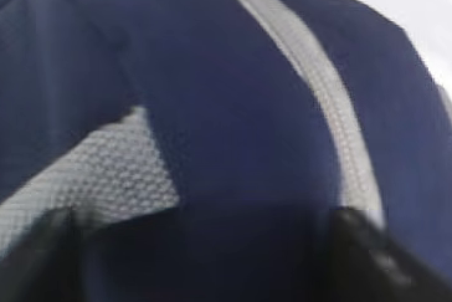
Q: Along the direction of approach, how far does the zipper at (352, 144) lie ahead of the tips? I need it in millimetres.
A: 8 millimetres
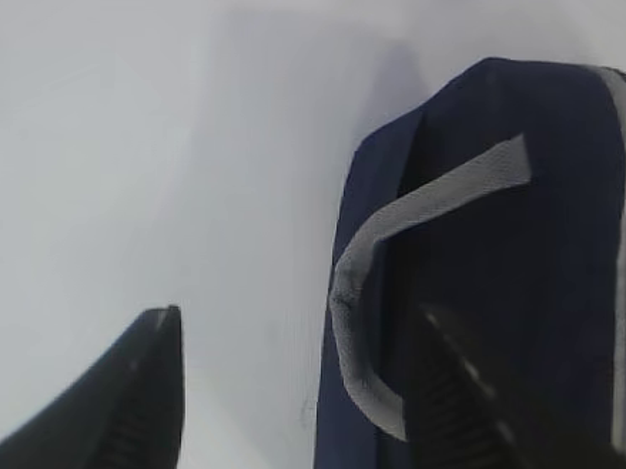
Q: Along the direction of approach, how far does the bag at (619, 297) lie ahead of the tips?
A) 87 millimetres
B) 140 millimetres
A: B
